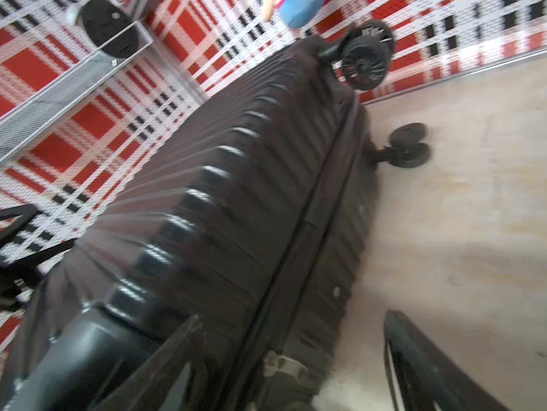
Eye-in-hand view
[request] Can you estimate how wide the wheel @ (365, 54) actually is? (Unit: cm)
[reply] 5.0 centimeters
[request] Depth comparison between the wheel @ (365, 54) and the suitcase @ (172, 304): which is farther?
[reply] the wheel
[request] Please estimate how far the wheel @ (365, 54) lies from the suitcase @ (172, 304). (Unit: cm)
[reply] 27.5 centimeters
